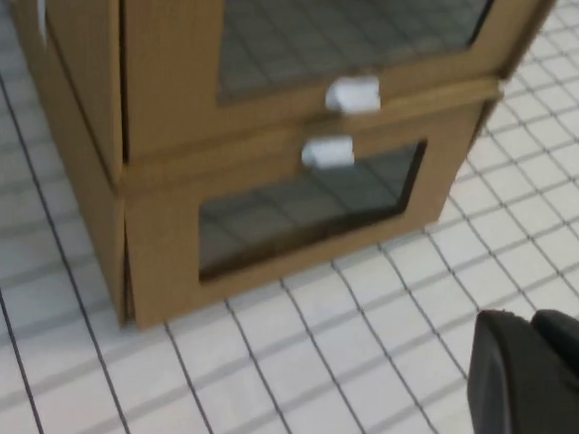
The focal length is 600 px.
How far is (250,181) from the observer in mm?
341

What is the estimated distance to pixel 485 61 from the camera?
14.58 inches

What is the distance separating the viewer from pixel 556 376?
91 millimetres

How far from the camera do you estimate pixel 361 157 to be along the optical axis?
37.7cm

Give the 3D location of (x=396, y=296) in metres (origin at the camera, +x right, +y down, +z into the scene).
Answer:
(0.083, 0.063, 0.468)

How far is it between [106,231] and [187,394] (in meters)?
0.121

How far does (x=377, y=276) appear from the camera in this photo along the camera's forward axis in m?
0.475

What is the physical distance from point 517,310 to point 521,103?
0.260 metres

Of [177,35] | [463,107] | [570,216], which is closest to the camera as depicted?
[177,35]

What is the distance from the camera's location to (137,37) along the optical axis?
0.788ft

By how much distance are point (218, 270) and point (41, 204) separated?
0.502 ft

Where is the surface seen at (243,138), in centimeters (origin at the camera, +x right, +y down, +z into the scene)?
(-2.4, -4.1, 31.3)

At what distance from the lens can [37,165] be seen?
0.471m

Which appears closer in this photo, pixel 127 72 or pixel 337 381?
pixel 127 72

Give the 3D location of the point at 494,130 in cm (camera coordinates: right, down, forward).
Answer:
(20.6, -8.7, 60.9)

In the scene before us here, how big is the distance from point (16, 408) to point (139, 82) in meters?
0.233

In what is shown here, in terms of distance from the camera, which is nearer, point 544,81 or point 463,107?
point 463,107

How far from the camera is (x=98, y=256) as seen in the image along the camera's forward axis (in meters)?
0.426

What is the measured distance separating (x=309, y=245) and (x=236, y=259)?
60 millimetres

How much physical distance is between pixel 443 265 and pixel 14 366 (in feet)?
1.071

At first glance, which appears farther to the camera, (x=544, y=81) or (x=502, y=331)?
(x=544, y=81)

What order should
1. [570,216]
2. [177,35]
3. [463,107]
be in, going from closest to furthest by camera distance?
[177,35], [463,107], [570,216]

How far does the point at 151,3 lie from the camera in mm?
233
